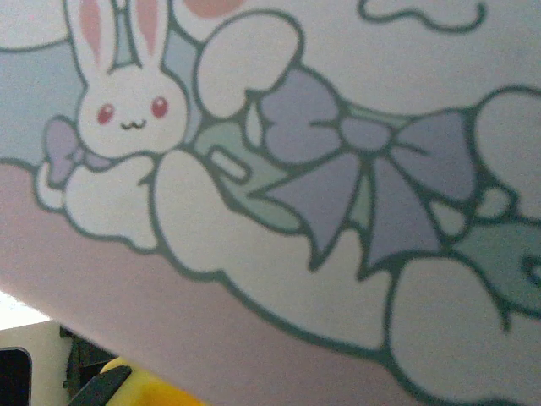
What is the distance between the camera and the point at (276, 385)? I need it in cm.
Around 7.5 centimeters.
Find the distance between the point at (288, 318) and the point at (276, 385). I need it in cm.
It's about 1.5 centimeters.
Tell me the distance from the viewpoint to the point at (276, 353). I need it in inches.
I'd say 3.1 inches.
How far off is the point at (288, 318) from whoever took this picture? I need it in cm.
7.9 centimeters from the camera.
